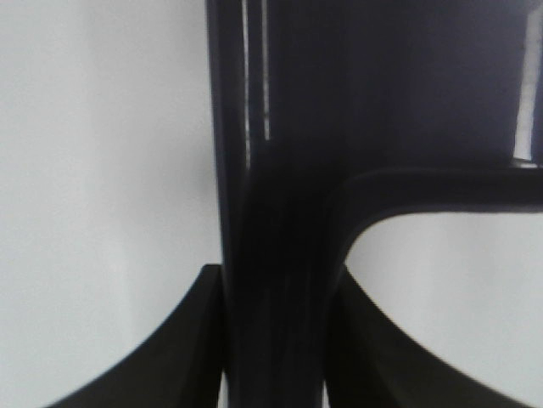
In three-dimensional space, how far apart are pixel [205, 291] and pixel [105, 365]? 14.4 centimeters
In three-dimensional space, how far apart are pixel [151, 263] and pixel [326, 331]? 11.6 centimeters
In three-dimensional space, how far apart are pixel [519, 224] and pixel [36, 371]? 24.7 centimeters
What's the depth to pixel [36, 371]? 20.8 centimeters
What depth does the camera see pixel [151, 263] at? 19.8 centimeters
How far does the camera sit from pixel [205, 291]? 9.9 centimeters
